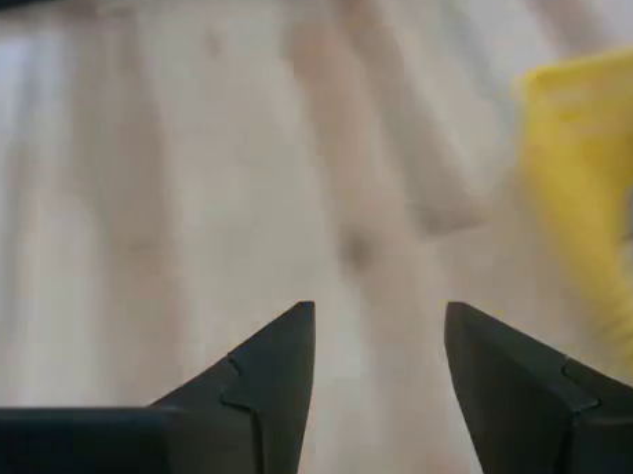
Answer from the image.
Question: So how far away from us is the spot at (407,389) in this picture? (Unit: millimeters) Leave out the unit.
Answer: 206

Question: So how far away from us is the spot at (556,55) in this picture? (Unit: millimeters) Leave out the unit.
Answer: 286

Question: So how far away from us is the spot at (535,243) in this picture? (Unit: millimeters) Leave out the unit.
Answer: 230

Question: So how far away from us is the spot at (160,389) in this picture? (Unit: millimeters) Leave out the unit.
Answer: 220

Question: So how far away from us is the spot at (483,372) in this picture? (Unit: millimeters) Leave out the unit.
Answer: 83

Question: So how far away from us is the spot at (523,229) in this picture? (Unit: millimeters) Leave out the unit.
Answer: 234

